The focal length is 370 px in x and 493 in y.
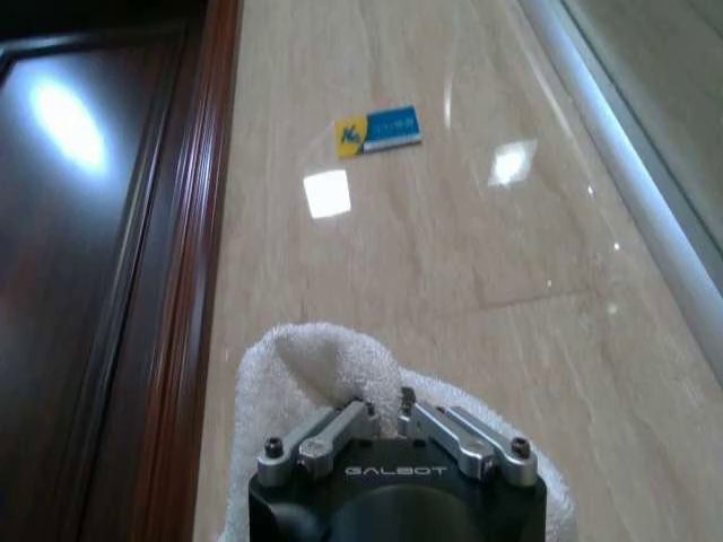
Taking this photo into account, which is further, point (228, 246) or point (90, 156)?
point (90, 156)

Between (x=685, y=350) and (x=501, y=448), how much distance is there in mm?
369

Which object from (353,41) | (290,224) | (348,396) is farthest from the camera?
(353,41)

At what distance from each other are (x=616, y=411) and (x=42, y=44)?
4.358 feet

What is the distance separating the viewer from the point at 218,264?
456mm

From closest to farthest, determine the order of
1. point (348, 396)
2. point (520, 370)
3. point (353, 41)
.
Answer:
point (348, 396) → point (520, 370) → point (353, 41)

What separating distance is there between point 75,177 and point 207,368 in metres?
0.535

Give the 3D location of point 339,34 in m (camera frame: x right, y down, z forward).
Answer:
(-0.048, -0.331, 0.667)

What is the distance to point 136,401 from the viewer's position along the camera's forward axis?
1.615 feet

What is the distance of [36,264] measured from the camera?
61.0 centimetres

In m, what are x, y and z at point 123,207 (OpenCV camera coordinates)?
(-0.434, -0.092, 0.652)

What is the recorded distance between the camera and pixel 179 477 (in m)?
0.330

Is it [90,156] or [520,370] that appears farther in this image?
[90,156]

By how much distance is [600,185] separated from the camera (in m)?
0.473

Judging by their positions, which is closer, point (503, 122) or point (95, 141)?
point (503, 122)

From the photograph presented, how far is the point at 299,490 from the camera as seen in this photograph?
0.121 meters

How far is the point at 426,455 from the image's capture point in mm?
138

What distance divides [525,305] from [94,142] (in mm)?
834

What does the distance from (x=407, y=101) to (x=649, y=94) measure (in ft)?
1.039

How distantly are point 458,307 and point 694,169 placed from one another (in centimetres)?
28.9

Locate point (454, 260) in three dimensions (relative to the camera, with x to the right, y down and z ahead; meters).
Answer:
(0.107, -0.014, 0.439)

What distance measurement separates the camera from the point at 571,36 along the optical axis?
0.556 m

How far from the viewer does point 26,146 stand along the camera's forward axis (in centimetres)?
74.9
